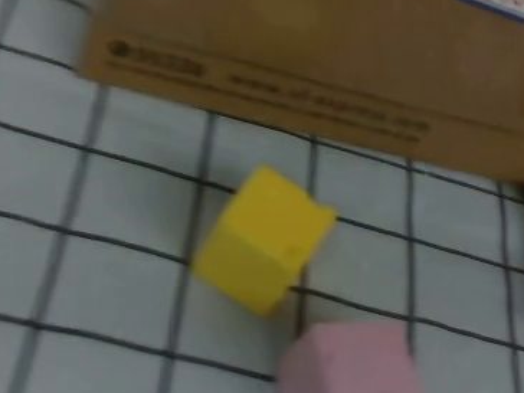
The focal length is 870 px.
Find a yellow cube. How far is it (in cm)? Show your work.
Location: (264, 239)
Edge pixels: (227, 294), (298, 186)
Span in the image = sqrt((298 - 227)^2 + (294 - 186)^2) = 129 px
Actual span: about 5.0 cm
Depth = focal length * actual span / span in the image = 870 * 5.0 / 129 = 33.7 cm
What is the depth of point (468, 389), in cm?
35.6
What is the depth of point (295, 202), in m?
0.329
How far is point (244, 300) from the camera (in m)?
0.337
